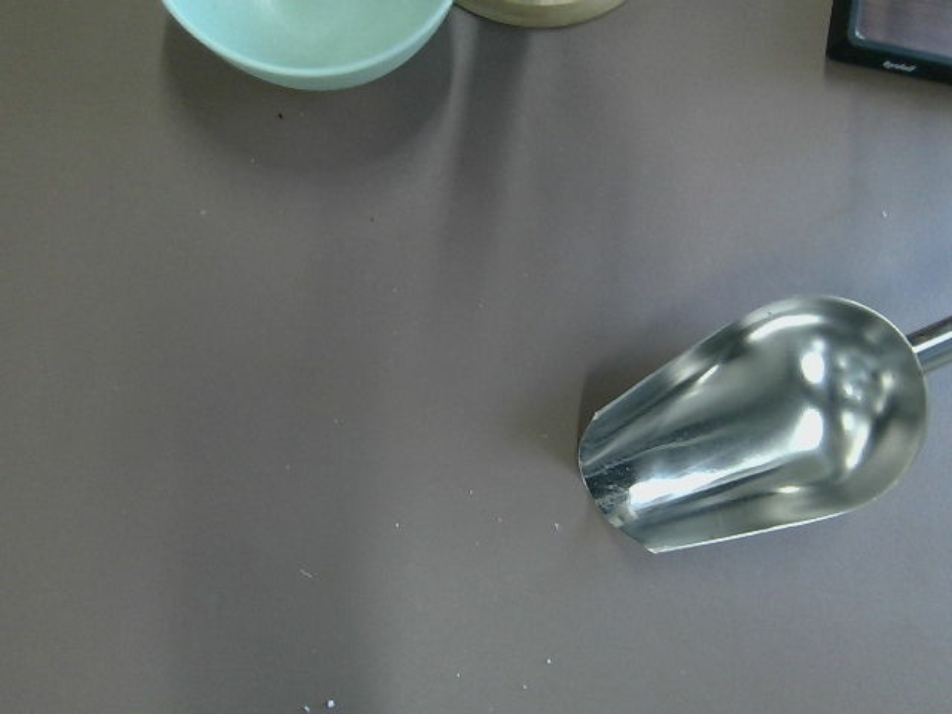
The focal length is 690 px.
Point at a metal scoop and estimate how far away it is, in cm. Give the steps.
Position in the image: (789, 417)
Edges: (580, 465), (923, 379)
Apparent span = √((923 - 580)² + (465 - 379)²) = 354 px
True span ≈ 15.4 cm
Distance from the camera = focal length × true span / apparent span = 690 × 15.4 / 354 = 30.0 cm
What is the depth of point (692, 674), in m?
0.327
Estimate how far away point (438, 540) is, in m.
0.322
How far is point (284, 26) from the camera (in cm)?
32.3
